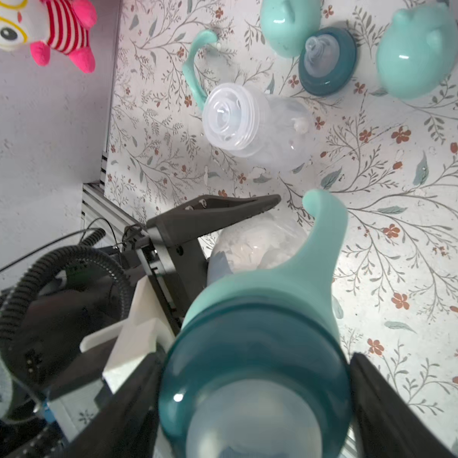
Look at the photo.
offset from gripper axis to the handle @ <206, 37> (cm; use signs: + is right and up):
(-7.6, 15.0)
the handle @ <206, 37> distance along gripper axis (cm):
38.8
